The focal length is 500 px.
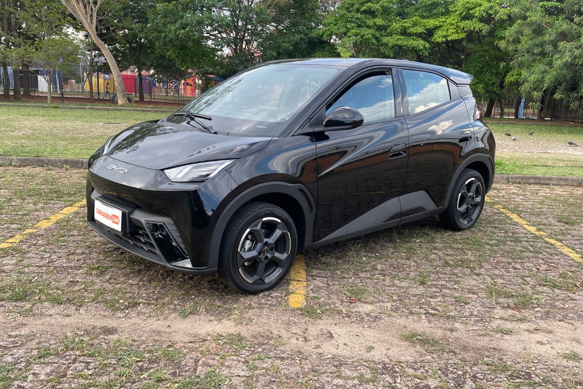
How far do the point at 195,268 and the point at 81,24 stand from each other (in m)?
28.3

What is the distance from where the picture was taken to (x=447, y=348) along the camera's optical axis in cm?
303

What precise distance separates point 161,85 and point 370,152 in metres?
30.5

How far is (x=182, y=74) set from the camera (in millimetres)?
31859

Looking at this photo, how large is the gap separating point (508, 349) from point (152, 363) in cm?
210

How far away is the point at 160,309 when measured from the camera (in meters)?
3.32

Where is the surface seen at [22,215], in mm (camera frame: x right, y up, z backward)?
(-2741, -210, -5113)

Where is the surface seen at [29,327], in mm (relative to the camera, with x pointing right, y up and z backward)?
(-1554, -788, -2979)

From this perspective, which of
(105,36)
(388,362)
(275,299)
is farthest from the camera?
(105,36)

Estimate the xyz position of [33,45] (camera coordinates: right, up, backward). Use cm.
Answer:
(-1352, 781, -2636)

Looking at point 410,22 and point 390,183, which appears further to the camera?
point 410,22

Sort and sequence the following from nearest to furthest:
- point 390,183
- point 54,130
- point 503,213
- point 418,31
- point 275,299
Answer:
point 275,299, point 390,183, point 503,213, point 54,130, point 418,31

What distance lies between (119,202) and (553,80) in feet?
64.3

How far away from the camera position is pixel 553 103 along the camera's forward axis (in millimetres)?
27500

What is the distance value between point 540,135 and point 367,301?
53.7 feet

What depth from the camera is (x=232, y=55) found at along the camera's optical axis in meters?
28.9

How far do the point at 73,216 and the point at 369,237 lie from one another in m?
3.06

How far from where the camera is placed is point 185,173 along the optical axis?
3.27m

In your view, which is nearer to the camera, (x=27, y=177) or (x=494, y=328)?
(x=494, y=328)

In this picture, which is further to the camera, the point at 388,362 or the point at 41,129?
the point at 41,129

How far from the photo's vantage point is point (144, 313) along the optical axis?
3.25 metres

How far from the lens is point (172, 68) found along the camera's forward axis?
32.4m

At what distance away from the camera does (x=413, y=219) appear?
480 cm
